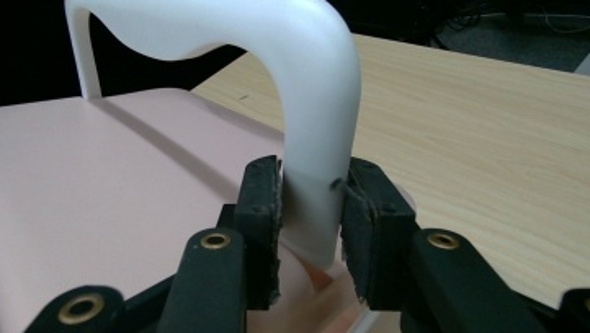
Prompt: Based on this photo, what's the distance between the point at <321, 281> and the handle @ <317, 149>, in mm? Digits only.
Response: 38

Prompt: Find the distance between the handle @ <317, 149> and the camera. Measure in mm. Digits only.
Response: 85

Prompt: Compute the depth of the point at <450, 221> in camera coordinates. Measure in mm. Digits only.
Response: 318

